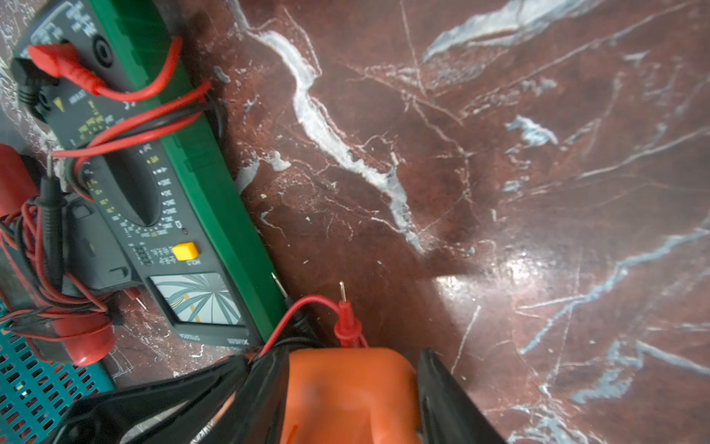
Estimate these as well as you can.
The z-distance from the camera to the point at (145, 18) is 10.4 centimeters.
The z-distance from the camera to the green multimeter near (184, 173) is 10.8 centimeters.
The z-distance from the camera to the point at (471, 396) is 13.3 centimeters.
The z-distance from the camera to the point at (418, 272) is 11.9 centimeters.
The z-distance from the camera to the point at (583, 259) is 9.4 centimeters.
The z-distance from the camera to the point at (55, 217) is 15.1 centimeters.
